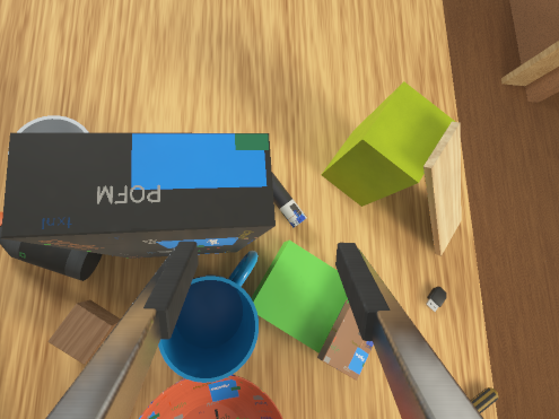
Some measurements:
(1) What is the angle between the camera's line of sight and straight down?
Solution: 15°
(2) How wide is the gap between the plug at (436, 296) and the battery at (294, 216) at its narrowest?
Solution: 18 centimetres
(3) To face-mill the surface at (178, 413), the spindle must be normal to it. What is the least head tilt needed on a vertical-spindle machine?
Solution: 29°
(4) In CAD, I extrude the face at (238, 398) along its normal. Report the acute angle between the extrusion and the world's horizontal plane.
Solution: 56°
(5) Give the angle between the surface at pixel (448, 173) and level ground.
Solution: 47°
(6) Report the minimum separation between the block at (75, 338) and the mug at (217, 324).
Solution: 5 centimetres
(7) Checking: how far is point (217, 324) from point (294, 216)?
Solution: 15 centimetres
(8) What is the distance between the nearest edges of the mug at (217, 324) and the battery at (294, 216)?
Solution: 7 centimetres
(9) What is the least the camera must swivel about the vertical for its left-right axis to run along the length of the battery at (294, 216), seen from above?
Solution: 52°
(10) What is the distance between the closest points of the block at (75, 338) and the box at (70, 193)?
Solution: 6 centimetres
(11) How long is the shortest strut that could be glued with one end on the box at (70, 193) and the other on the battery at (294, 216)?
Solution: 4 centimetres
